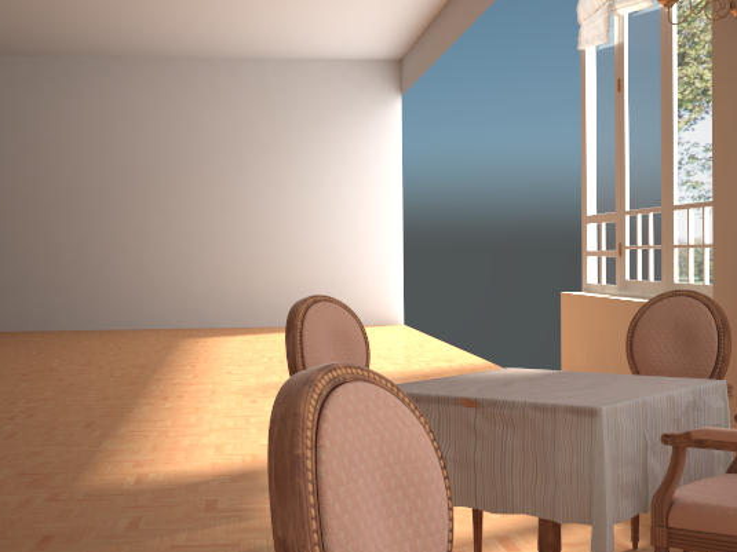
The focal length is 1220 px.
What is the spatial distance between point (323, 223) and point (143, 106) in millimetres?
3137

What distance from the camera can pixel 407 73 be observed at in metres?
17.8

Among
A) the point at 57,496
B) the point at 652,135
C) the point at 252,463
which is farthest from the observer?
the point at 652,135

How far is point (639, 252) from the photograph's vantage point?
707 cm

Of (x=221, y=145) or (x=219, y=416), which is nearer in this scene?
(x=219, y=416)

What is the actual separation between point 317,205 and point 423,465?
55.1ft

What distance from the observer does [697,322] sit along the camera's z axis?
13.9 ft

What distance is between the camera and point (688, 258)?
627cm

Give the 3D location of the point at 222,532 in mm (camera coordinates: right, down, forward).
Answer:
(-564, 991, 4736)

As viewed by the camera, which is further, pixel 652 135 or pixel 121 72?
pixel 121 72

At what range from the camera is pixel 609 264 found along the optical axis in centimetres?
767

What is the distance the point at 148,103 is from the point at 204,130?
900 millimetres

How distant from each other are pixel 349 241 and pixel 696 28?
12.4 meters

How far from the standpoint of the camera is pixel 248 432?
7.38 metres

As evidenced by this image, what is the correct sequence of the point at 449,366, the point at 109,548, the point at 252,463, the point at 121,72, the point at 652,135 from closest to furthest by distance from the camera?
the point at 109,548, the point at 252,463, the point at 652,135, the point at 449,366, the point at 121,72

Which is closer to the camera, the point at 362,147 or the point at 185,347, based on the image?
the point at 185,347

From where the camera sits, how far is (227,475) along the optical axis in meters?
5.95

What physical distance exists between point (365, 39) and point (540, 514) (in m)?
14.0

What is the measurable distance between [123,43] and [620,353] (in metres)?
11.6

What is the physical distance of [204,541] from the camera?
4.58 meters

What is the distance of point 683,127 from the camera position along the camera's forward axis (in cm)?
633

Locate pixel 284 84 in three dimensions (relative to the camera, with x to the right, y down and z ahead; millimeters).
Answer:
(-1249, -2852, 18236)

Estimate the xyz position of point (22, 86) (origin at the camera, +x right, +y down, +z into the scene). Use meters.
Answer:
(-5.01, -2.76, 17.86)
